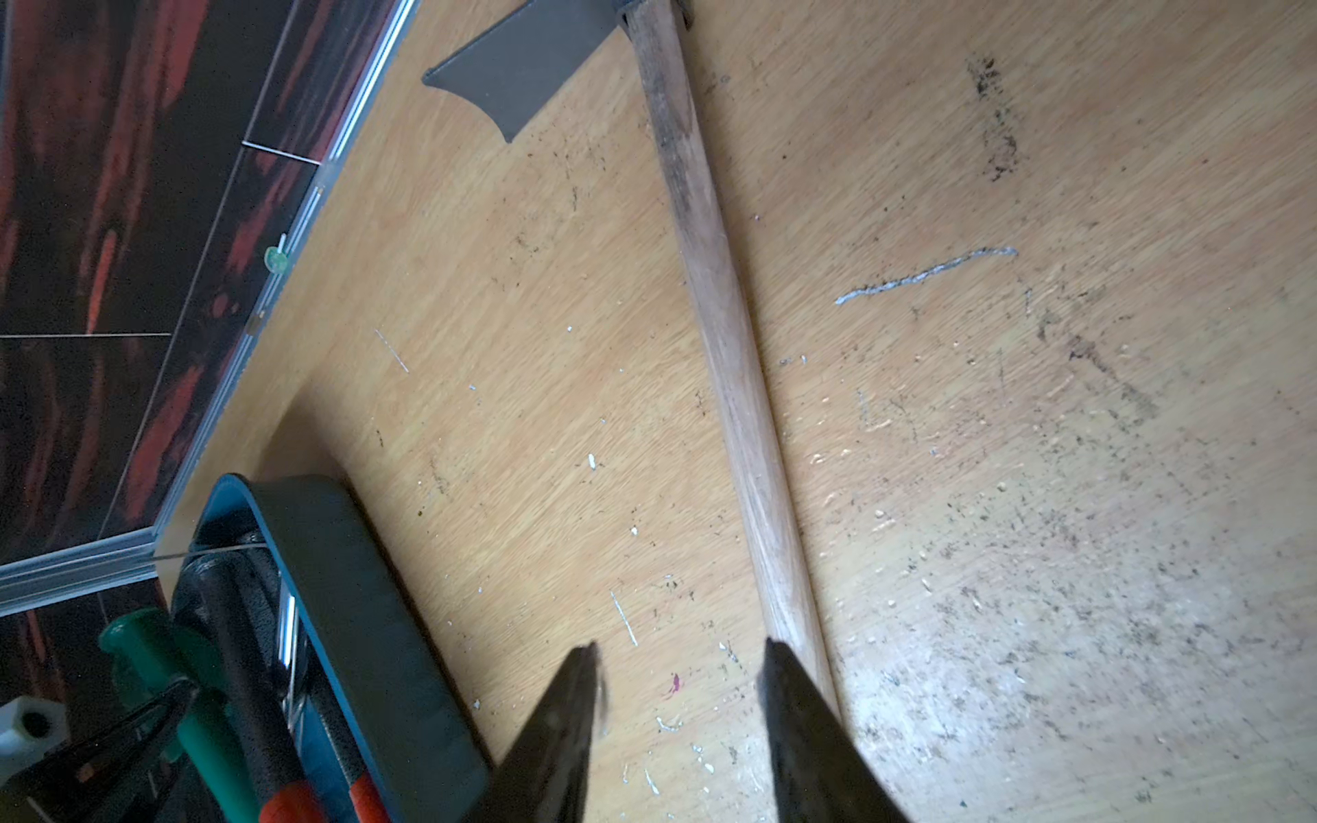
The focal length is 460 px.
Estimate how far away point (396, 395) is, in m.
0.36
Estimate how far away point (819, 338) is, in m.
0.20
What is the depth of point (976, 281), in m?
0.18
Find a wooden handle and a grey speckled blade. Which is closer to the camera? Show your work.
Wooden handle: at (784, 615), depth: about 20.1 cm
Grey speckled blade: at (509, 70), depth: about 23.9 cm
Comparison: 20.1 < 23.9
Answer: wooden handle
